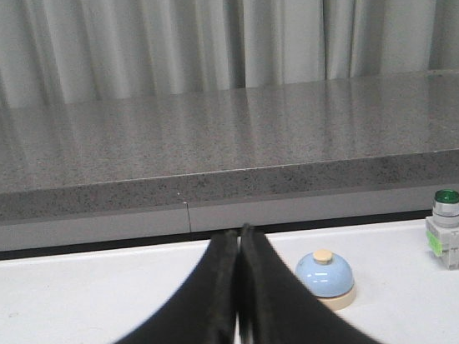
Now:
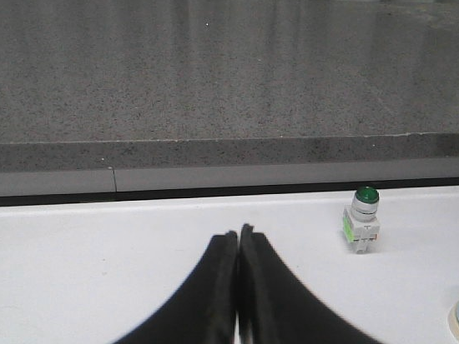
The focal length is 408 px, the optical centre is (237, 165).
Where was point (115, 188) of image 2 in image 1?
[190, 228]
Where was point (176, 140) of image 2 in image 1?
[244, 169]
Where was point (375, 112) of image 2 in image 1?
[441, 134]
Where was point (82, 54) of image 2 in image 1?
[157, 127]
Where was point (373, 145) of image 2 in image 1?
[445, 160]
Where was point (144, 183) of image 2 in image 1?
[217, 220]
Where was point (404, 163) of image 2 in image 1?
out of view
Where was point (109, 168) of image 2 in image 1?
[184, 204]
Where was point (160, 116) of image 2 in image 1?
[228, 156]
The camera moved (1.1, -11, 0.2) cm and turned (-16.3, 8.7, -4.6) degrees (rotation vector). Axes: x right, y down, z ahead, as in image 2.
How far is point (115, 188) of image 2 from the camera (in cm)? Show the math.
In image 1: (190, 228)
Lens distortion: small
Corrected for the turn = (190, 228) rotated by (16.3, -8.7, 4.6) degrees = (125, 104)
Shift in y = 104 - 188 = -84 px
Pixels from centre = 104 - 165 = -61 px
Depth = (focal length * move down - pixels from centre * move ahead) / shift = (408 * (-11) - (-61) * 0.2) / (-84) = (-4488 - (-12.2)) / (-84) = -4475.8 / (-84) = 53.3 cm
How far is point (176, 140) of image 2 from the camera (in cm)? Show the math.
In image 1: (244, 169)
Lens distortion: small
Corrected for the turn = (244, 169) rotated by (16.3, -8.7, 4.6) degrees = (185, 47)
Shift in y = 47 - 140 = -93 px
Pixels from centre = 47 - 165 = -118 px
Depth = (focal length * move down - pixels from centre * move ahead) / shift = (408 * (-11) - (-118) * 0.2) / (-93) = (-4488 - (-23.6)) / (-93) = -4464.4 / (-93) = 48.0 cm
